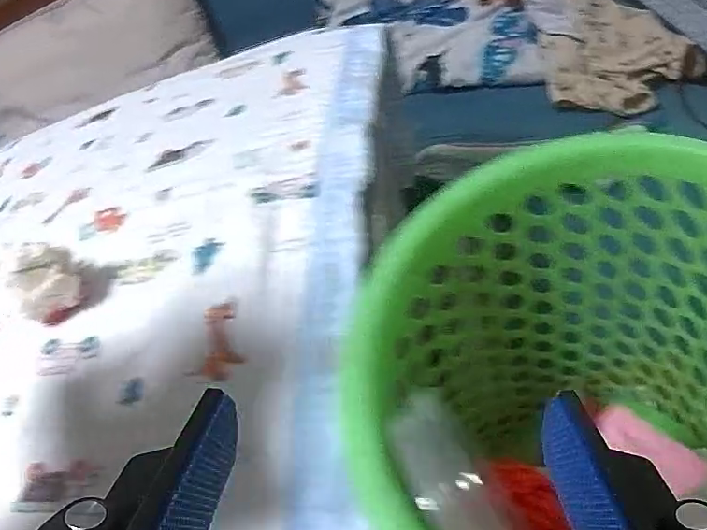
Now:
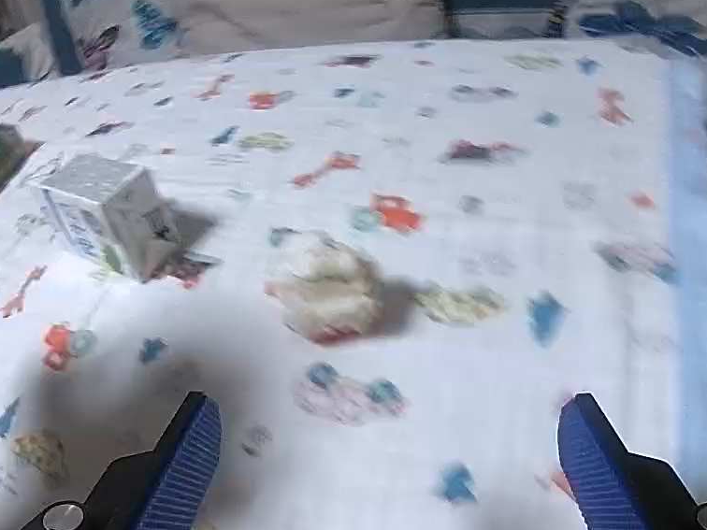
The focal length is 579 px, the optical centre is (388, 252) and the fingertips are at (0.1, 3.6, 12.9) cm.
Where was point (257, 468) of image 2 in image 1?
[12, 424]
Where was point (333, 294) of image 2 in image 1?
[41, 280]
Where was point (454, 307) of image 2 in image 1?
[141, 271]
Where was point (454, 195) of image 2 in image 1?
[153, 192]
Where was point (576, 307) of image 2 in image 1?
[230, 240]
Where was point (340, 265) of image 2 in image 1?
[34, 255]
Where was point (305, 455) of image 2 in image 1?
[40, 404]
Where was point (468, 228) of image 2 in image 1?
[158, 212]
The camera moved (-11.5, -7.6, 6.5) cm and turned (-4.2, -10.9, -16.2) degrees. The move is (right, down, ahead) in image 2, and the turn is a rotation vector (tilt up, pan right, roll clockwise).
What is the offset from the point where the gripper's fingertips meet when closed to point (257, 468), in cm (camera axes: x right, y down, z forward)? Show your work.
In image 1: (12, 424)
Lens distortion: large, but it mostly cancels out here
Corrected for the turn = (12, 424) rotated by (4.2, 10.9, 16.2) degrees = (132, 280)
Parallax in y = 280 - 468 = -188 px
Pixels from centre = 280 - 252 = 28 px
Depth = (focal length * move down - pixels from centre * move ahead) / parallax = (579 * (-7.6) - 28 * 6.5) / (-188) = (-4400.4 - 182) / (-188) = -4582.4 / (-188) = 24.4 cm
Right of the camera ~ -5.9 cm
Down from the camera ~ 9.8 cm
Offset = (right, down, depth) - fingertips = (-5.9, 9.8, 24.4) - (0.1, 3.6, 12.9) = (-6.0, 6.2, 11.5) cm
Would the fingertips close on that exact spot? no
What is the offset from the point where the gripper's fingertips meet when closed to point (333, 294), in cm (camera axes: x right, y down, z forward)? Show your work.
In image 1: (41, 280)
Lens distortion: too large to triangulate
Estimated depth ~ 26.3 cm
Right of the camera = (x - centre x) * depth / focal length = (333 - 388) * 26.3 / 579 = -2.5 cm
Down from the camera = (y - centre y) * depth / focal length = (294 - 252) * 26.3 / 579 = 1.9 cm
Offset = (right, down, depth) - fingertips = (-2.5, 1.9, 26.3) - (0.1, 3.6, 12.9) = (-2.6, -1.7, 13.4) cm
Would the fingertips close on that exact spot? no
